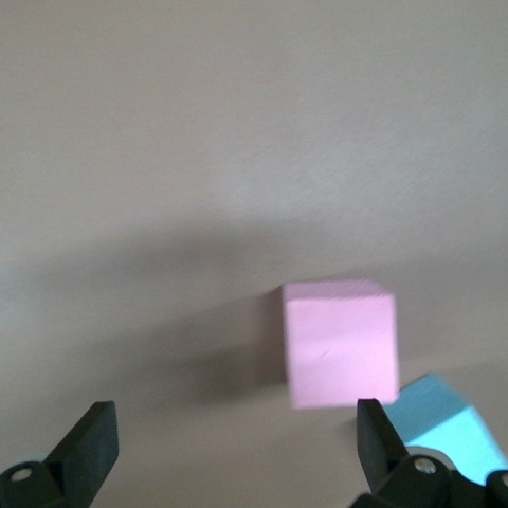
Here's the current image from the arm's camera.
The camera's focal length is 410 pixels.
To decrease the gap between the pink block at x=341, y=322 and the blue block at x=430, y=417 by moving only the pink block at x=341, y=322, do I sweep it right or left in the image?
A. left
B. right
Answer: B. right
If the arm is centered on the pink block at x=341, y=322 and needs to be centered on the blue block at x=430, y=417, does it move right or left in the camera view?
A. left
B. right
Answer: B. right
